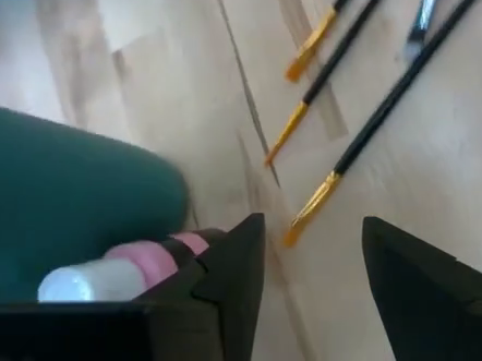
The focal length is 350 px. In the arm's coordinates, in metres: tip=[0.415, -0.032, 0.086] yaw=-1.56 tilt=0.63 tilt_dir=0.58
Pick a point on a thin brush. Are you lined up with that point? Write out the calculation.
Thin brush: at (328, 185)
Where the gripper would land if lowered straight down: (356, 229)
Offset right in the image ≈ -0.013 m
Offset up in the image ≈ 0.022 m
Image right, in the arm's axes = (cos(yaw), sin(yaw)) = (cos(-1.56), sin(-1.56)) = (0.011, -1.000)
Image up, in the arm's axes = (-sin(yaw), cos(yaw)) = (1.000, 0.011)
Move = offset right × image right + offset up × image up = -0.013 × (0.011, -1.000) + 0.022 × (1.000, 0.011) = (0.022, 0.013) m
Target = tip + move = (0.415, -0.032) + (0.022, 0.013) = (0.437, -0.019) m
Length of the move = √(0.022² + 0.013²) = 0.026 m
Lined up (within 0.02 m)? 0.026 ≥ 0.02, so no
